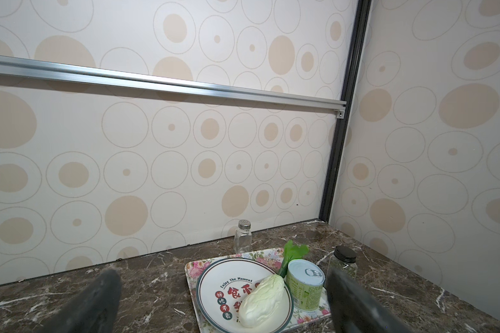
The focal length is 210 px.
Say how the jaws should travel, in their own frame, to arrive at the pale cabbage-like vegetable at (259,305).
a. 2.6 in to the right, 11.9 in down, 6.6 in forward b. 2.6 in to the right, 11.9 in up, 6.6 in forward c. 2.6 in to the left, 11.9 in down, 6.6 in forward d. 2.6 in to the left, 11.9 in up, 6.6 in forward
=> a
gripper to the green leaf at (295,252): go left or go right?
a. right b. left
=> a
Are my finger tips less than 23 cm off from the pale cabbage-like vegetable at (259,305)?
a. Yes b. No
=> b
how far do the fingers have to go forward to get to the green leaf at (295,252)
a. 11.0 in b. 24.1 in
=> a
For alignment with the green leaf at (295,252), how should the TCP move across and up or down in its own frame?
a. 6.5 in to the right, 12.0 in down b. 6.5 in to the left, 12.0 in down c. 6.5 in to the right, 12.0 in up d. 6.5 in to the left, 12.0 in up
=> a
